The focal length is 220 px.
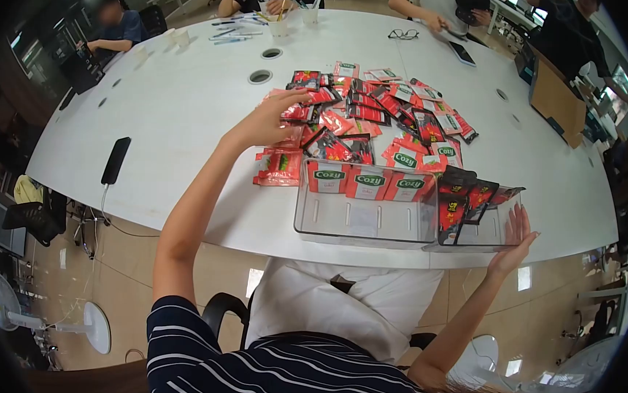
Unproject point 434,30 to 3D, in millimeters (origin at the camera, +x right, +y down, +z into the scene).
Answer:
(486, -657, 610)

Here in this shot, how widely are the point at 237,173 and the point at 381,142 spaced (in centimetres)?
28.8

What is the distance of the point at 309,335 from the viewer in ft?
1.457

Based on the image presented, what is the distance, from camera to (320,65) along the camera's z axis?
53.2cm

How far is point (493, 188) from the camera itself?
0.994ft

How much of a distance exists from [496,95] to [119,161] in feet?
4.275

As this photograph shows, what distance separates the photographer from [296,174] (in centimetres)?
38.9

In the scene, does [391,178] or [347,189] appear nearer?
[391,178]

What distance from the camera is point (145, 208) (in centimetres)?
37.3

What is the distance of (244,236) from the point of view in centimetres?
35.6

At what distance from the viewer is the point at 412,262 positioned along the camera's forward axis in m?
0.341

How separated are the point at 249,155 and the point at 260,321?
1.243 feet

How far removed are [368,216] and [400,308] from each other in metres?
0.310

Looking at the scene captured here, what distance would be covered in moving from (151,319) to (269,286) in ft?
1.129

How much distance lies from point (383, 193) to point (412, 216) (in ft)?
0.239

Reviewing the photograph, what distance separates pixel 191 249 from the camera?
297mm

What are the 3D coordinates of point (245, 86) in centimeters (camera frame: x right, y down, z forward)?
(-17.5, -28.1, 50.6)

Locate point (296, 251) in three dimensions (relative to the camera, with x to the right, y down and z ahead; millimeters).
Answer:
(-27, 88, 350)

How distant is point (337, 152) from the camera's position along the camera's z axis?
15.80 inches
